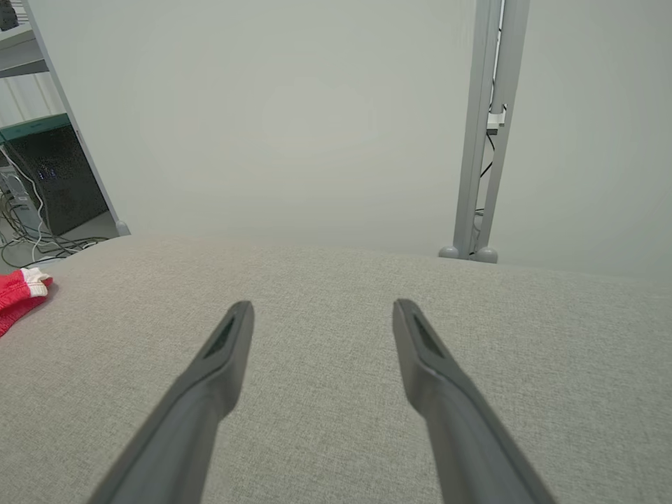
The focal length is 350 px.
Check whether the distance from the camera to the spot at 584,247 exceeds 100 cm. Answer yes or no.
No

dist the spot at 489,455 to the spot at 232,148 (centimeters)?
I'd say 81.2 cm.

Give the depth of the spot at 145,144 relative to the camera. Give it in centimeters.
Depth: 86.2 cm.

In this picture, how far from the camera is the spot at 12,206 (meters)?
Its depth is about 1.586 m.

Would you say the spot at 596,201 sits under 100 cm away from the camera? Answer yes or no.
Yes

